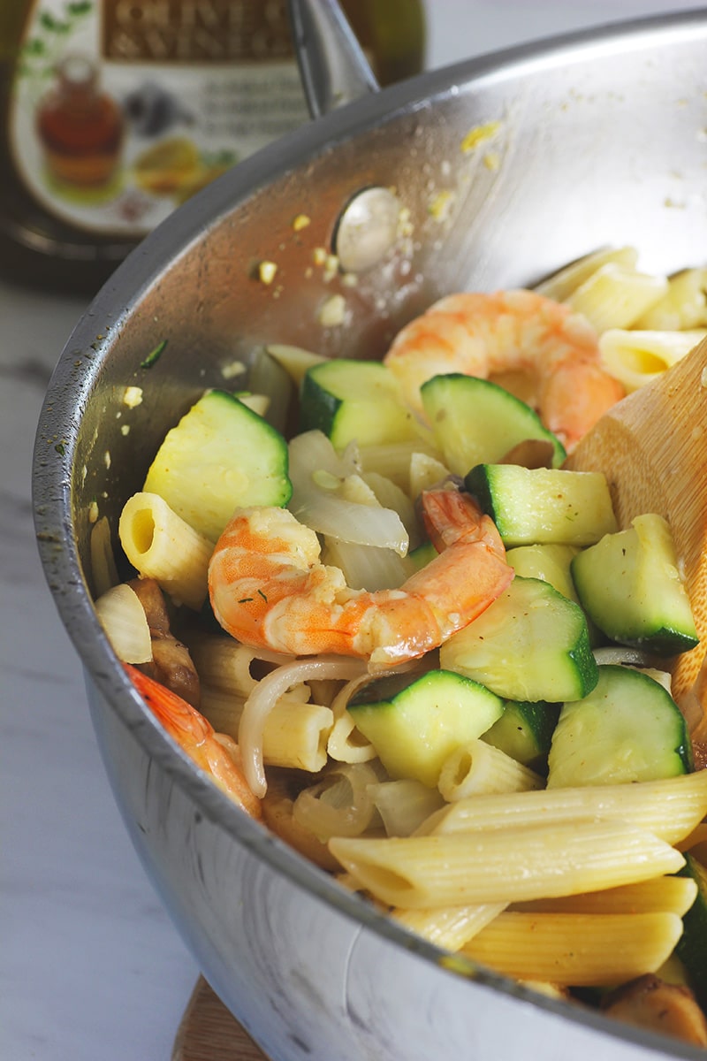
real length of the shrimp at (340, 614) (cm): 5
the penne pasta at (505, 864) longest visible dimension (cm): 5
real distance the shrimp at (340, 614) to the rivet on pan interior at (366, 229) (cm): 11
3D distance between the sliced onion at (329, 500) and the zucchini slice at (219, 463) (cm): 2
farther object (the zucchini slice at (219, 463) | the penne pasta at (505, 864)): zucchini slice
